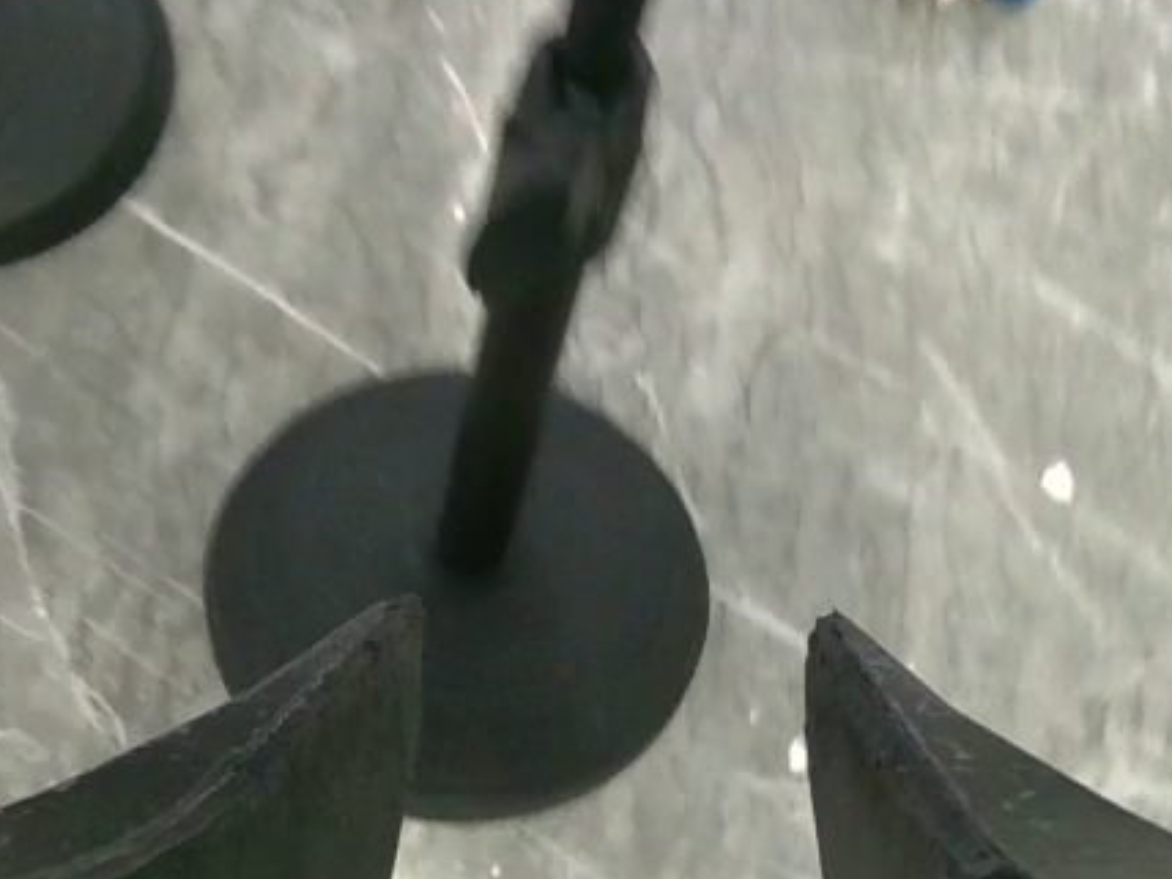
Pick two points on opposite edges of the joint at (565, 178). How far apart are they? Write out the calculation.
True span ~ 1.9 cm
Edge pixels: (496, 160), (626, 195)
Span in pixels = sqrt((626 - 496)**2 + (195 - 160)**2) = 135 px
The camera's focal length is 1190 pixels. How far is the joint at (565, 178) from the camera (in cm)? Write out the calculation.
Depth = focal length * true span / span in pixels = 1190 * 1.9 / 135 = 16.7 cm
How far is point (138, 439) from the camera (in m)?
0.304
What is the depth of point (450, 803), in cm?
25.7
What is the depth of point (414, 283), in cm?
31.9
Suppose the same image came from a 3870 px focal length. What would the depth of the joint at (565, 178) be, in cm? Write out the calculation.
Depth = focal length * true span / span in pixels = 3870 * 1.9 / 135 = 54.5 cm
